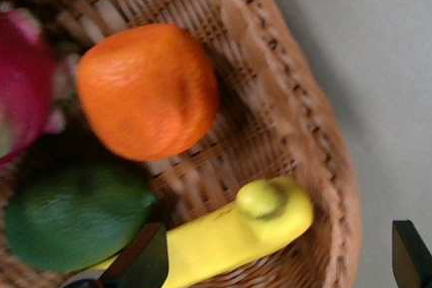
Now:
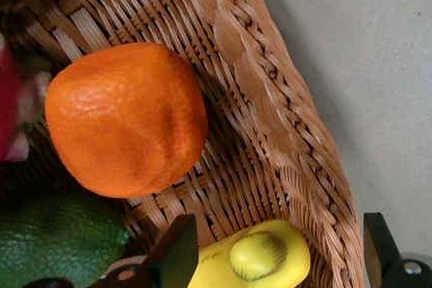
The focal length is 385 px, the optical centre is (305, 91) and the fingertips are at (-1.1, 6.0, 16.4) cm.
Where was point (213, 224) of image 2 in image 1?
[227, 189]
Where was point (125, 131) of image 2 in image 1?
[145, 98]
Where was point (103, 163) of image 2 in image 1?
[128, 127]
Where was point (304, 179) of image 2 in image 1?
[304, 140]
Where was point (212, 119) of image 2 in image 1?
[223, 93]
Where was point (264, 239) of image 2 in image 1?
[267, 184]
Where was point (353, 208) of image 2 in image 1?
[348, 162]
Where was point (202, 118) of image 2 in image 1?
[213, 88]
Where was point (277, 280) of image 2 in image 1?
[283, 225]
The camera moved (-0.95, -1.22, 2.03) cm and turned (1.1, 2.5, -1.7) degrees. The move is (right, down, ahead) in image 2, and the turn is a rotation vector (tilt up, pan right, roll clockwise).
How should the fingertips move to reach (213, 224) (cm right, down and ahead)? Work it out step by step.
Match in image 1: (227, 189)
Lens distortion: small
Without the rotation = (227, 189) rotated by (-1.1, -2.5, 1.7) degrees = (206, 195)
Parallax in y = 195 − 224 = -29 px
Pixels from centre = 195 − 91 = 104 px
Depth = (focal length × move down − pixels from centre × move ahead) / parallax = (385 × (-1.22) − 104 × 2.03) / (-29) = (-469.7 − 211.12) / (-29) = -680.82 / (-29) = 23.5 cm
Right of the camera = (x − centre x) × depth / focal length = (213 − 305) × 23.5 / 385 = -5.6 cm
Down from the camera = (y − centre y) × depth / focal length = (224 − 91) × 23.5 / 385 = 8.1 cm
Offset = (right, down, depth) − fingertips = (-5.6, 8.1, 23.5) − (-1.1, 6.0, 16.4) = (-4.5, 2.1, 7.1) cm
If I closed now, would that point be between the fingertips? no
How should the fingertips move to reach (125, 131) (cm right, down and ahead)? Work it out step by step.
Match in image 1: (145, 98)
Lens distortion: small
Without the rotation = (145, 98) rotated by (-1.1, -2.5, 1.7) degrees = (125, 101)
Parallax in y = 101 − 131 = -30 px
Pixels from centre = 101 − 91 = 10 px
Depth = (focal length × move down − pixels from centre × move ahead) / parallax = (385 × (-1.22) − 10 × 2.03) / (-30) = (-469.7 − 20.3) / (-30) = -490 / (-30) = 16.3 cm
Right of the camera = (x − centre x) × depth / focal length = (125 − 305) × 16.3 / 385 = -7.6 cm
Down from the camera = (y − centre y) × depth / focal length = (131 − 91) × 16.3 / 385 = 1.7 cm
Offset = (right, down, depth) − fingertips = (-7.6, 1.7, 16.3) − (-1.1, 6.0, 16.4) = (-6.5, -4.3, -0.1) cm
If I closed now, would that point be between the fingertips? no
